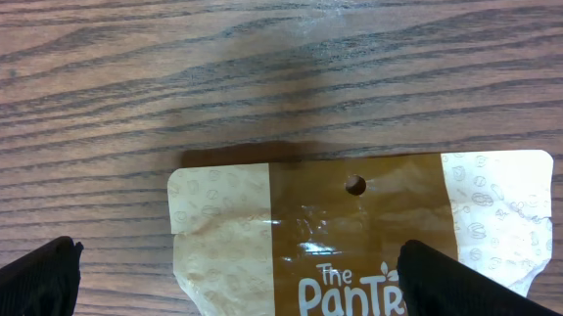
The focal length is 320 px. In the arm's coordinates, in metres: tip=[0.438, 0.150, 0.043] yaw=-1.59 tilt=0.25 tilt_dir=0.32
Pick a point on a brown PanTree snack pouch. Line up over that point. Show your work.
Brown PanTree snack pouch: at (287, 243)
Going straight down, the gripper lands at: (253, 212)
Error right in the image: about 0.013 m
Error up in the image: about -0.010 m
Image right, in the arm's axes = (cos(yaw), sin(yaw)) = (cos(-1.59), sin(-1.59)) = (-0.019, -1.000)
Image up, in the arm's axes = (-sin(yaw), cos(yaw)) = (1.000, -0.019)
Move = error right * image right + error up * image up = 0.013 * (-0.019, -1.000) + (-0.010) * (1.000, -0.019) = (-0.010, -0.013) m
Target = tip + move = (0.438, 0.150) + (-0.010, -0.013) = (0.428, 0.137) m
Distance to move = sqrt((-0.010)^2 + (-0.013)^2) = 0.016 m
Lined up before moving (within 0.02 m)? 0.016 < 0.02, so yes
